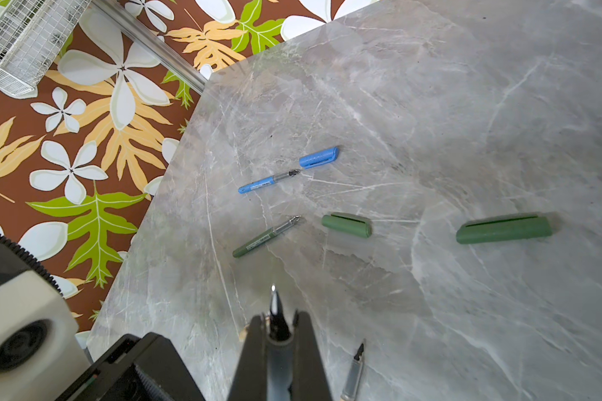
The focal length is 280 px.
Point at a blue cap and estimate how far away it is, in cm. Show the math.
Pixel: (324, 156)
Edge pixels: (299, 165), (337, 153)
Span in the image = sqrt((337 - 299)^2 + (165 - 153)^2) = 40 px
True span: about 5.6 cm
Distance = focal length * true span / span in the image = 280 * 5.6 / 40 = 39.2 cm
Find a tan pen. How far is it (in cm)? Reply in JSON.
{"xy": [352, 383], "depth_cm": 24.3}
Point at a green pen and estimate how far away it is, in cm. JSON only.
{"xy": [274, 232], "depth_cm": 38.0}
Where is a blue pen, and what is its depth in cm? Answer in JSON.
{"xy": [277, 178], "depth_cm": 42.1}
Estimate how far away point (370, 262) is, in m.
0.283
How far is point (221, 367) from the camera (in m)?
0.352
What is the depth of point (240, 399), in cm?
6.4
